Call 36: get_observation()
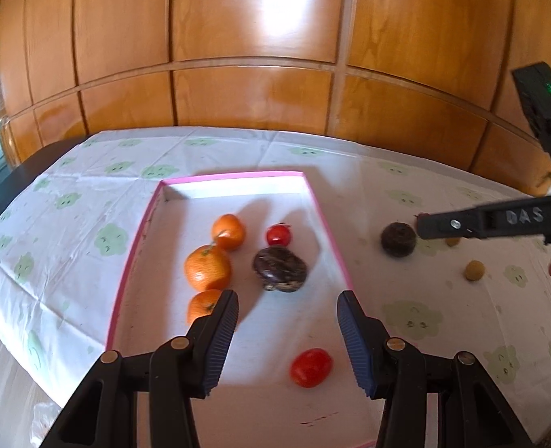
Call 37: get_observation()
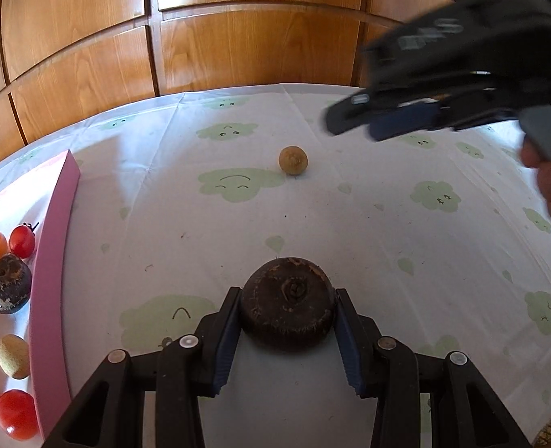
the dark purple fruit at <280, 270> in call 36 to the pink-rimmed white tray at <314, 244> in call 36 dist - 7.9 cm
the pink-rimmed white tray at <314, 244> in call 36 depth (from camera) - 25.5 cm
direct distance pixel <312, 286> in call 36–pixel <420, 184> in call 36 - 30.8 cm
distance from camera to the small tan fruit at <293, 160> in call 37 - 19.1 cm
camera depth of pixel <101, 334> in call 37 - 9.9 cm
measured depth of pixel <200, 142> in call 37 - 23.8 cm
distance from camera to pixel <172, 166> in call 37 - 20.6 cm
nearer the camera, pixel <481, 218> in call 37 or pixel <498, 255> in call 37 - Pixel <498, 255> in call 37
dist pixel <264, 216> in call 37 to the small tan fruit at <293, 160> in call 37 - 5.6 cm
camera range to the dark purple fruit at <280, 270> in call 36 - 18.7 cm
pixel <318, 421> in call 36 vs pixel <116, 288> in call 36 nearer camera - Pixel <318, 421> in call 36
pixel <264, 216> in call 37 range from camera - 16.6 cm
